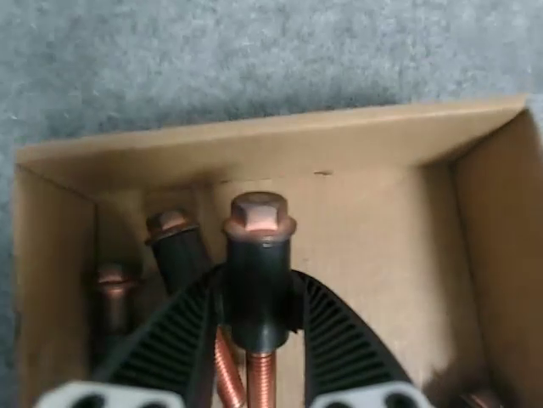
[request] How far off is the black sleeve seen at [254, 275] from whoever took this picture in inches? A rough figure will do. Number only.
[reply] 4
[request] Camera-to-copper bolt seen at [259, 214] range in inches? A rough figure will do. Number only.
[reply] 4
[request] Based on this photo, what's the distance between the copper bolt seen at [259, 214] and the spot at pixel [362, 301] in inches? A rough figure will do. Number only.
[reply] 3
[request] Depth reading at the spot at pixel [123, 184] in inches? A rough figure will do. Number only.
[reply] 6
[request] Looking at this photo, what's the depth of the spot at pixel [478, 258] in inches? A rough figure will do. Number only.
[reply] 6
